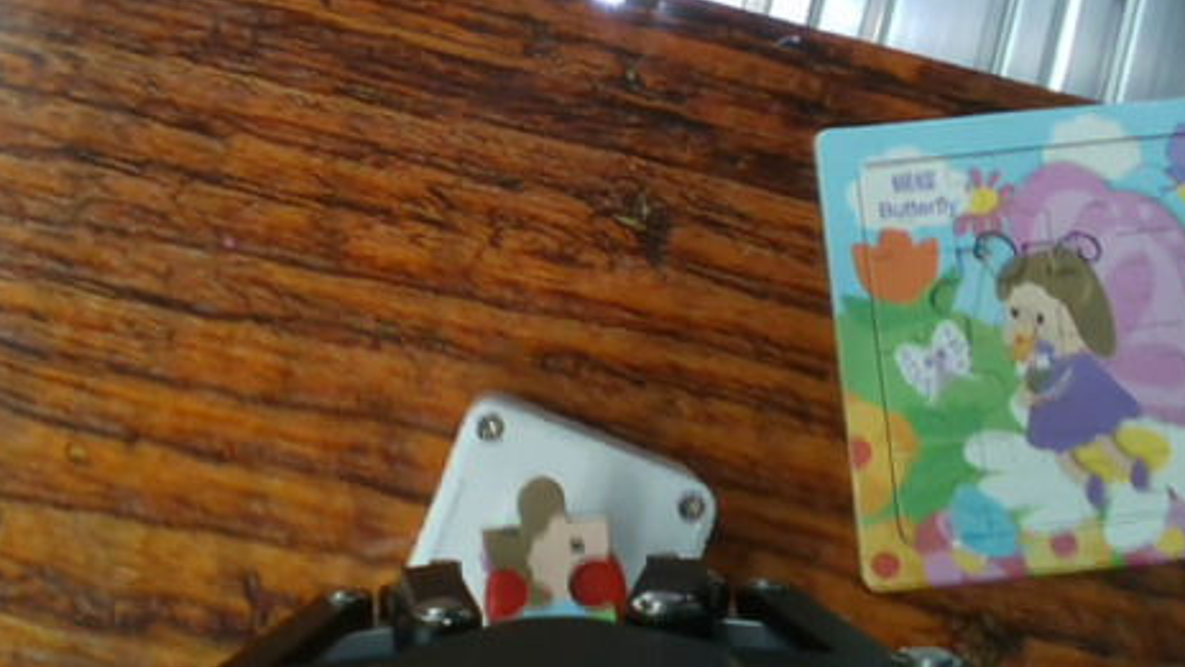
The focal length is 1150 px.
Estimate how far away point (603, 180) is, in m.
0.378
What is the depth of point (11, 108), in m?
0.370
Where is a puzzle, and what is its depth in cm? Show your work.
Position in the image: (1050, 238)
Opposite edges: (1037, 112), (1087, 569)
Span in the image = √((1087 - 1037)² + (569 - 112)²) = 460 px
Physical span ≈ 15.0 cm
Depth = focal length · physical span / span in the image = 1150 · 15.0 / 460 = 37.5 cm
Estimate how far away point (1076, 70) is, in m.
0.389
